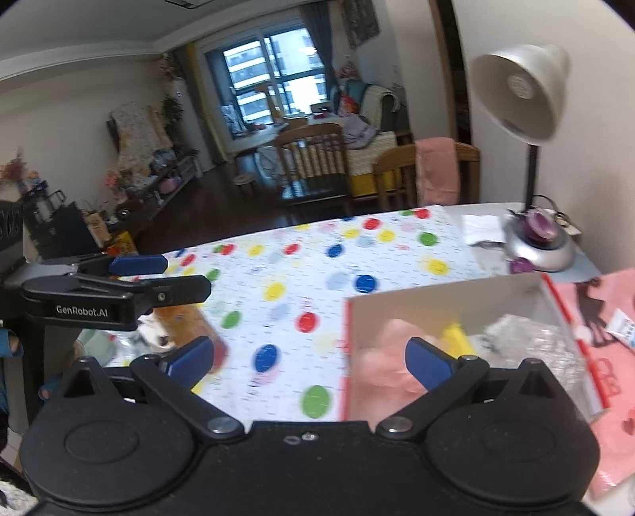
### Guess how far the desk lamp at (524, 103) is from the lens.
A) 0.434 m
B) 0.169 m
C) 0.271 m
C

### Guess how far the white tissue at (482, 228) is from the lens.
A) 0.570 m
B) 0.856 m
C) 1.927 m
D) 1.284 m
A

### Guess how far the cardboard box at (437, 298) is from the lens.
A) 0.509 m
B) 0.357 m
B

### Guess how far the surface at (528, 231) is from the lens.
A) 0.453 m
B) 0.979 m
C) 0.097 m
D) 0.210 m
A

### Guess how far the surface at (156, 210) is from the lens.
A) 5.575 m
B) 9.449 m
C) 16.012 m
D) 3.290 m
D

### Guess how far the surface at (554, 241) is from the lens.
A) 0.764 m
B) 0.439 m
B

